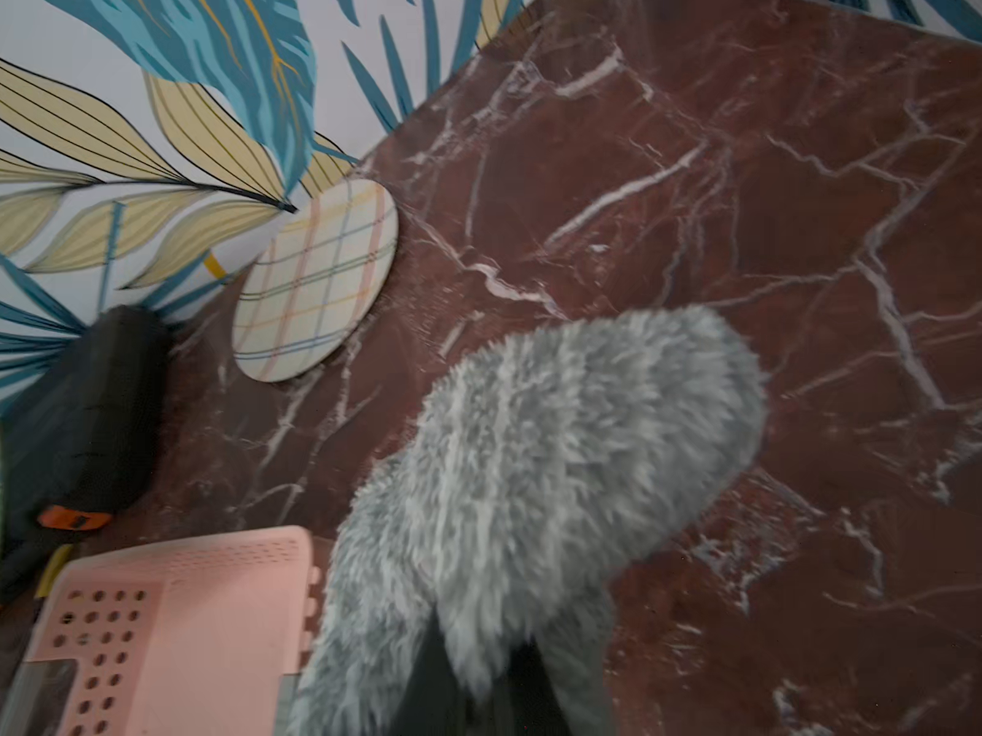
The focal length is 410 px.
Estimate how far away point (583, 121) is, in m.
0.377
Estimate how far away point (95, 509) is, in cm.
46.2
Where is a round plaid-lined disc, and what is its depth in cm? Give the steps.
Location: (317, 280)
Opposite edges: (243, 371), (388, 191)
Size in pixels = √((388 - 243)² + (371 - 191)²) = 231 px
True size ≈ 25.3 cm
Distance from the camera = focal length × true size / size in pixels = 410 × 25.3 / 231 = 44.9 cm
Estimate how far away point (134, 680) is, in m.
0.366
